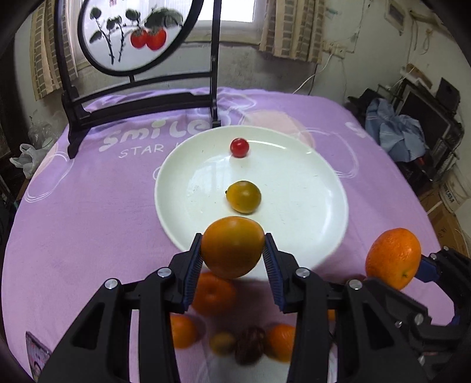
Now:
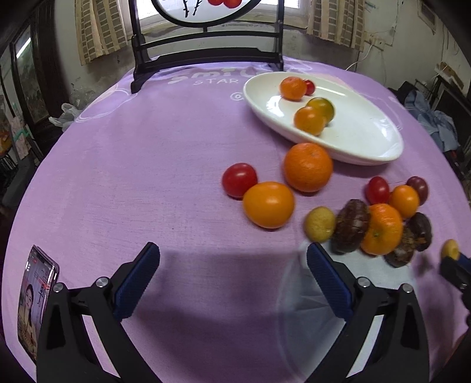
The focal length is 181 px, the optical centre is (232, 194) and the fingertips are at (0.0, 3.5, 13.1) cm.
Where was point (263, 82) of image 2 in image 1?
[187, 153]
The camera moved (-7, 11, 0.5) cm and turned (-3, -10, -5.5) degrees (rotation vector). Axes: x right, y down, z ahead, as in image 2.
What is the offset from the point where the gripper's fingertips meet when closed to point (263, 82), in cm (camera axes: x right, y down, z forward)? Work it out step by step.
Match in image 1: (187, 153)
Lens distortion: too large to triangulate
Estimated depth ~ 26.1 cm
Right of the camera ~ 5.3 cm
Down from the camera ~ -18.8 cm
Offset = (right, down, depth) - fingertips = (5.3, -18.8, 26.1) - (0.0, 3.5, 13.1) = (5.3, -22.3, 13.0) cm
If I closed now, would that point be between the fingertips? no
